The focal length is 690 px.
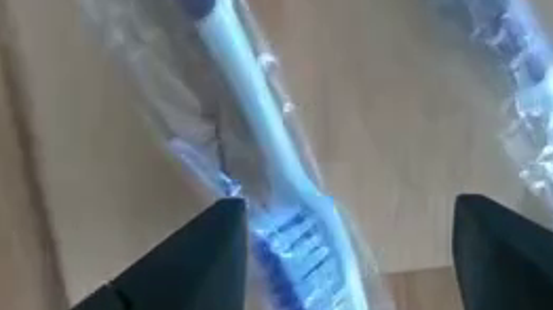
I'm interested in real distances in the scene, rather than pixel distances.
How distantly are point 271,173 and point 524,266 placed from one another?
48 mm

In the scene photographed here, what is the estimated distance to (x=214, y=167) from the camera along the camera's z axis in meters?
0.116

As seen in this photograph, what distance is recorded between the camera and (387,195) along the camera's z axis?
119 mm

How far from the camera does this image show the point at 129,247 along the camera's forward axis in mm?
119

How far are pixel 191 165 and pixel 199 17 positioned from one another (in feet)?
0.081

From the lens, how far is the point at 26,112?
112 millimetres

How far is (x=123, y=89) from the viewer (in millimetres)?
112

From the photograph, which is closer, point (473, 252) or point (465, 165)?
point (473, 252)

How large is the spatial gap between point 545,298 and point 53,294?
0.081 metres

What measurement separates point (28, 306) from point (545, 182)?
92mm

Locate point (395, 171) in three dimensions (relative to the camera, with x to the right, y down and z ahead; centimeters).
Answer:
(2.1, 0.3, 11.8)

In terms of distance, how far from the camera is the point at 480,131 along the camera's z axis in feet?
0.384

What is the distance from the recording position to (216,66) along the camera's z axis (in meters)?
0.112

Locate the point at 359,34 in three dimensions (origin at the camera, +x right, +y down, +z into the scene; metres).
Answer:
(0.014, -0.020, 0.112)

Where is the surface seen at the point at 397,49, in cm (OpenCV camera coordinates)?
(2.0, -1.8, 11.3)

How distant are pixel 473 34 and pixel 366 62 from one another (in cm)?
1.9

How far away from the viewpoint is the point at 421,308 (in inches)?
4.90

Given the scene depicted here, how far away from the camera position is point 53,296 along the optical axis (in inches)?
4.73

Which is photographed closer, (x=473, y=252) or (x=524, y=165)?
(x=473, y=252)

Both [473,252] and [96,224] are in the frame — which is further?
[96,224]

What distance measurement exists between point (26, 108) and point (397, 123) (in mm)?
62
